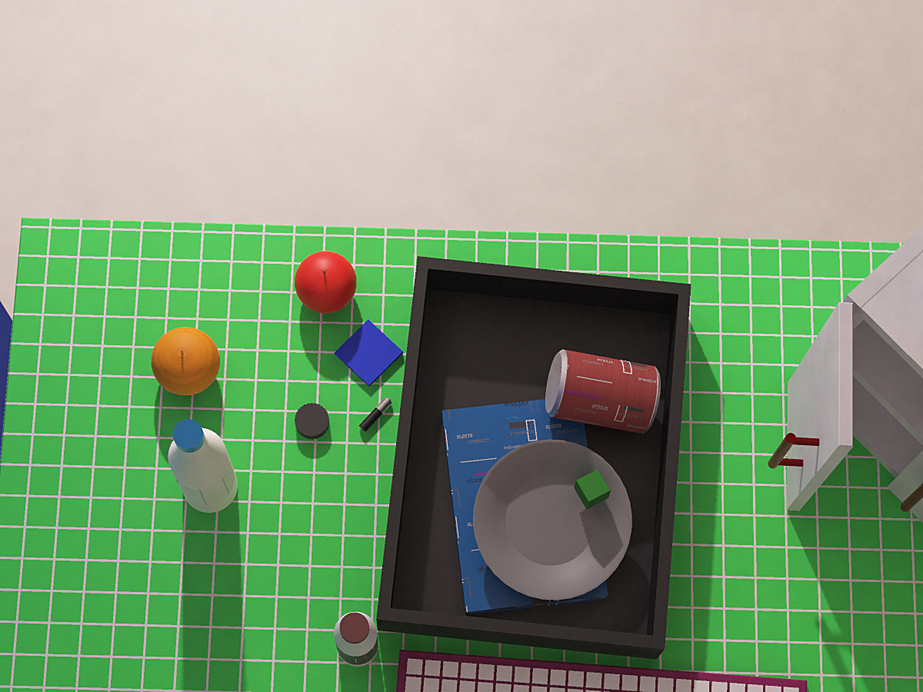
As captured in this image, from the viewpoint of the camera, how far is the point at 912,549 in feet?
7.44

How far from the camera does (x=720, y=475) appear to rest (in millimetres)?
2288

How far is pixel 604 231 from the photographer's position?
3.13 metres

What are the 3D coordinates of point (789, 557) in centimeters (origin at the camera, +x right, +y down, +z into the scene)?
(35.6, 23.0, 226.3)

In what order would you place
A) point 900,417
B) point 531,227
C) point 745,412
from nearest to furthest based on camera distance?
1. point 900,417
2. point 745,412
3. point 531,227

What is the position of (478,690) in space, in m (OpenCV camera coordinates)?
(0.017, 0.363, 2.199)

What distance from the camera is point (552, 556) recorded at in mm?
2227

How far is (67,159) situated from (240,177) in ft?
0.86

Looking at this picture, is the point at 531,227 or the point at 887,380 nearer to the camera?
the point at 887,380

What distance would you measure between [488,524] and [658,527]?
0.594 ft

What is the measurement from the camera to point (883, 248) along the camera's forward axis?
93.20 inches

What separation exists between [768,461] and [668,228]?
97.9 cm

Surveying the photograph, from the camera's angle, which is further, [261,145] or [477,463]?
[261,145]

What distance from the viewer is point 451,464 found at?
226.0 cm

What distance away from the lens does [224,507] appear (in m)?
2.26

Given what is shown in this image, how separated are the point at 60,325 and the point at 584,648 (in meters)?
0.68

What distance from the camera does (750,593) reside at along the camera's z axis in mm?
2251
